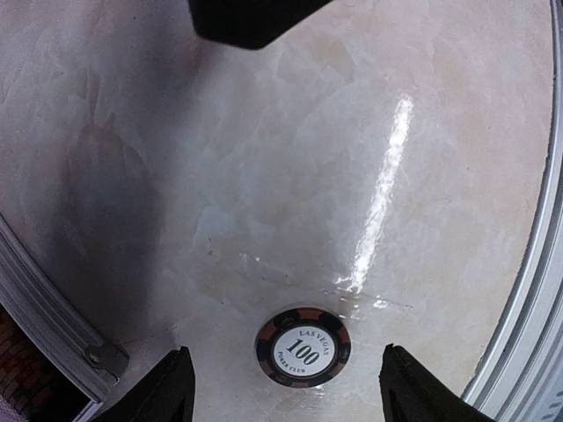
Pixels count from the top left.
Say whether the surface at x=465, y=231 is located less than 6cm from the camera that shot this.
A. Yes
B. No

B

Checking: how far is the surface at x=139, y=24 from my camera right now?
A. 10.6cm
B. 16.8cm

A

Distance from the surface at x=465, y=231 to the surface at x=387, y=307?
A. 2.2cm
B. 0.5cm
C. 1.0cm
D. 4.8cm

D

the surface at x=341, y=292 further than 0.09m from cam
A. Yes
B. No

A

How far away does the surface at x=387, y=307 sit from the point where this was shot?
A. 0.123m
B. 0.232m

A

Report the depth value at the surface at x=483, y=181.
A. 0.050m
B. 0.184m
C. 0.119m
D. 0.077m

C

